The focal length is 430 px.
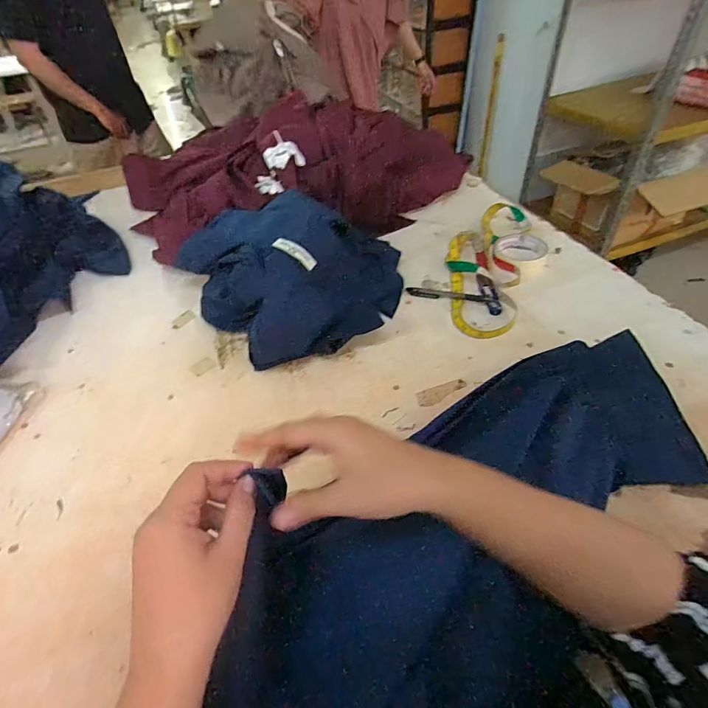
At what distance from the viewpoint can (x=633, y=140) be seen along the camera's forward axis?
1358 mm

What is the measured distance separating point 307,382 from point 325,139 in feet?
1.616

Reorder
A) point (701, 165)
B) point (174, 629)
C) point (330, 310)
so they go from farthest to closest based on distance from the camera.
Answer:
point (701, 165), point (330, 310), point (174, 629)

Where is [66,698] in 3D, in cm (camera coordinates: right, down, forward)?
(-23.1, 27.7, 34.2)

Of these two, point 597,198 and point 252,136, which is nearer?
point 252,136

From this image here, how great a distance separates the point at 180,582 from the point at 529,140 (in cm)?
199.9

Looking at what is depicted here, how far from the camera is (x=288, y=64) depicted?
1.166 meters

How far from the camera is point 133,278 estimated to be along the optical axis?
2.522 ft

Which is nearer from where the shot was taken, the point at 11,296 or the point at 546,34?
the point at 11,296

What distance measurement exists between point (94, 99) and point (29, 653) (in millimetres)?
1837

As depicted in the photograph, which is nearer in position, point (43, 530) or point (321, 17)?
point (43, 530)

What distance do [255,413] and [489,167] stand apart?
1.956m

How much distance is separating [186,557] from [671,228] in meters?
2.122

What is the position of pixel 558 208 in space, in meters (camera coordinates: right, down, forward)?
(0.844, -0.601, 1.757)

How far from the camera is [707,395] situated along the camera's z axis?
498 millimetres

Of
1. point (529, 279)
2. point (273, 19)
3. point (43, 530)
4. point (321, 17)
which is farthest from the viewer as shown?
point (321, 17)

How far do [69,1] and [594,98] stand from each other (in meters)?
1.820

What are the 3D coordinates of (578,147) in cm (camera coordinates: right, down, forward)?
(82.8, -76.0, 157.0)

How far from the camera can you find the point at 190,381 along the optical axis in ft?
1.916

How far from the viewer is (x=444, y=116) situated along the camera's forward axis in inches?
86.51

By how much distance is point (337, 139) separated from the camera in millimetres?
791

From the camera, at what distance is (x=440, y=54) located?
6.591 ft

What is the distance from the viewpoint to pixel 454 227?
788mm
